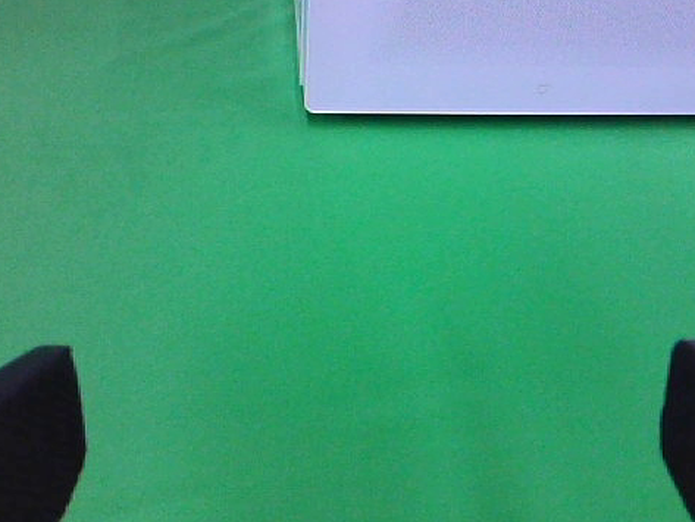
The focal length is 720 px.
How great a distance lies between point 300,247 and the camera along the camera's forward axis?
44.0cm

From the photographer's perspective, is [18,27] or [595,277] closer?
[595,277]

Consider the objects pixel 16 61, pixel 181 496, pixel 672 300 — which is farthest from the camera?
pixel 16 61

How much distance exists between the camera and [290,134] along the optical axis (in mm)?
495

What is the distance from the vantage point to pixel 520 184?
1.570ft

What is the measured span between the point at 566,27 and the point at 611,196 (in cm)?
11.5

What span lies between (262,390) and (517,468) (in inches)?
5.33

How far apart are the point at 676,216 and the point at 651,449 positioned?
164 mm

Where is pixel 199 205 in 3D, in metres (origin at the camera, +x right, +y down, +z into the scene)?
(-0.093, -0.035, 0.456)

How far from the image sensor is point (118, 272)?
42.5 cm

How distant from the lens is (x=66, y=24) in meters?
0.55

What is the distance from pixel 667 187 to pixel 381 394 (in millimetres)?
250

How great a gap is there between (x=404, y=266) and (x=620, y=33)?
20.6 centimetres

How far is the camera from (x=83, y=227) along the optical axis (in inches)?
17.43

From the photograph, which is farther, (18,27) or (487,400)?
(18,27)

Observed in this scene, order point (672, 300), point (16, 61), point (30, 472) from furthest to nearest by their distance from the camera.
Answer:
point (16, 61) → point (672, 300) → point (30, 472)

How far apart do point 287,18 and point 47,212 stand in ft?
0.80

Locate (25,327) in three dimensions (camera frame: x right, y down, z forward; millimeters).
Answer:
(-172, 35, 403)

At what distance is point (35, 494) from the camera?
11.0cm

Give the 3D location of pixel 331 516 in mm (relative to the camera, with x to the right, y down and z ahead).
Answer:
(-7, 119, 352)

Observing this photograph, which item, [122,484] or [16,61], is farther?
[16,61]

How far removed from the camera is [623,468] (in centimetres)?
37.4

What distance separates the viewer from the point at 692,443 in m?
0.11
